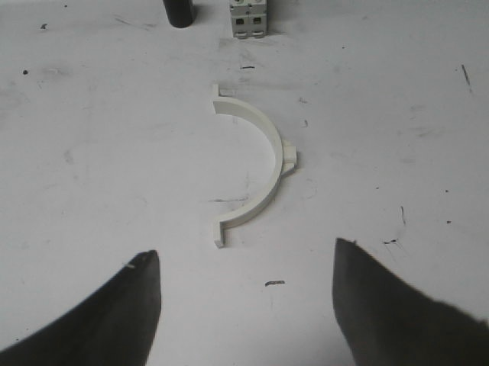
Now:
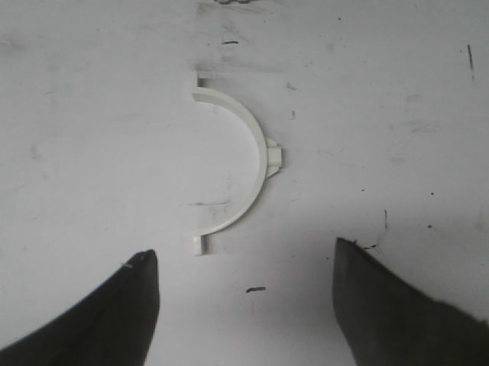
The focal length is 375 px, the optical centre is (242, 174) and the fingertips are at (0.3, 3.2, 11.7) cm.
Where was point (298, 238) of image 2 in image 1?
[315, 232]
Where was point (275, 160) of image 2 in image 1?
[291, 156]
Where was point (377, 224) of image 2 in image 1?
[395, 220]
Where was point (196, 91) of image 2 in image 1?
[218, 100]
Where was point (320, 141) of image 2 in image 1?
[333, 145]
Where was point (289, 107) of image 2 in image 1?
[302, 117]
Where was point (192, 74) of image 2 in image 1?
[214, 86]
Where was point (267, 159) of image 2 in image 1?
[283, 157]
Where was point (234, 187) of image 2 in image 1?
[251, 185]
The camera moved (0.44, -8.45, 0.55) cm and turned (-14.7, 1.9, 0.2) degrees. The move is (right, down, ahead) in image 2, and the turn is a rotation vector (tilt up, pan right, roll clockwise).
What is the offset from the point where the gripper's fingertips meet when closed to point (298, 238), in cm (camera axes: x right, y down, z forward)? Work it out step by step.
Match in image 1: (315, 232)
Lens distortion: small
Without the rotation = (315, 232) rotated by (14.7, -1.9, -0.2) degrees = (302, 135)
Parallax in y = 135 - 238 = -103 px
Pixels from centre = 135 - 174 = -39 px
Depth = (focal length · move down - pixels from centre · move ahead) / parallax = (375 · (-8.45) - (-39) · 0.55) / (-103) = (-3168.75 - (-21.45)) / (-103) = -3147.3 / (-103) = 30.6 cm
Right of the camera = (x - centre x) · depth / focal length = (298 - 242) · 30.6 / 375 = 4.6 cm
Down from the camera = (y - centre y) · depth / focal length = (238 - 174) · 30.6 / 375 = 5.2 cm
From the fingertips = (right, down, depth) - fingertips = (4.6, 5.2, 30.6) - (0.3, 3.2, 11.7) = (4.3, 2.0, 18.9) cm
Between the fingers? no
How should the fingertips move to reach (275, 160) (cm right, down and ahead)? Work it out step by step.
Match in image 1: (291, 156)
Lens distortion: small
Without the rotation = (291, 156) rotated by (14.7, -1.9, -0.2) degrees = (280, 56)
Parallax in y = 56 - 160 = -104 px
Pixels from centre = 56 - 174 = -118 px
Depth = (focal length · move down - pixels from centre · move ahead) / parallax = (375 · (-8.45) - (-118) · 0.55) / (-104) = (-3168.75 - (-64.9)) / (-104) = -3103.85 / (-104) = 29.8 cm
Right of the camera = (x - centre x) · depth / focal length = (275 - 242) · 29.8 / 375 = 2.6 cm
Down from the camera = (y - centre y) · depth / focal length = (160 - 174) · 29.8 / 375 = -1.1 cm
From the fingertips = (right, down, depth) - fingertips = (2.6, -1.1, 29.8) - (0.3, 3.2, 11.7) = (2.3, -4.3, 18.1) cm
Between the fingers? no
